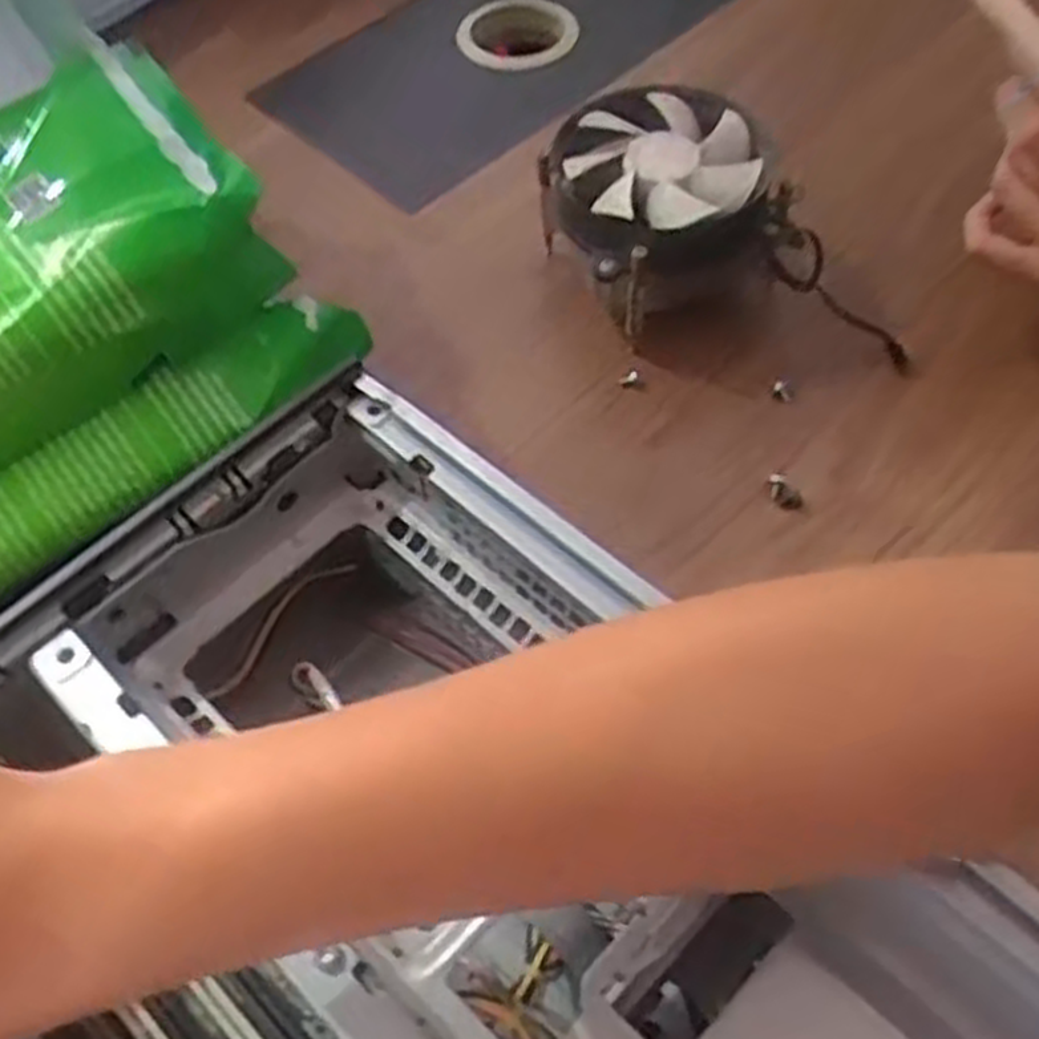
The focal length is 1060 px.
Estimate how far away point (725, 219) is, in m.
0.443
